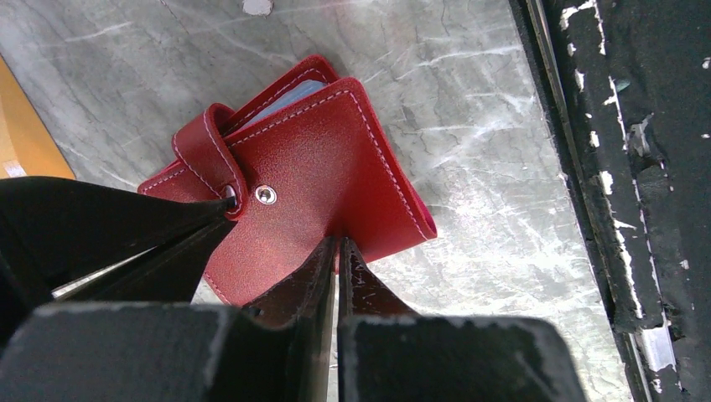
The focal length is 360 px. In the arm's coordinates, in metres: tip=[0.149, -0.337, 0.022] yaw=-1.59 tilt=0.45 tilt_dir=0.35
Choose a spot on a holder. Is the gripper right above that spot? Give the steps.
Holder: pixel (335, 158)
Going straight down, the gripper lands at: (345, 229)
Gap right in the picture ≈ 0.001 m
Gap up in the picture ≈ 0.040 m
Picture right, in the arm's axes = (cos(yaw), sin(yaw)) = (cos(-1.59), sin(-1.59)) = (-0.019, -1.000)
Picture up, in the arm's axes = (-sin(yaw), cos(yaw)) = (1.000, -0.019)
Move = gap right · picture right + gap up · picture up = 0.001 · (-0.019, -1.000) + 0.040 · (1.000, -0.019) = (0.040, -0.002) m
Goal = tip + move = (0.149, -0.337) + (0.040, -0.002) = (0.189, -0.339) m
Length of the move = √(0.040² + (-0.002)²) = 0.040 m
Lined up (within 0.02 m)? 0.040 ≥ 0.02, so no
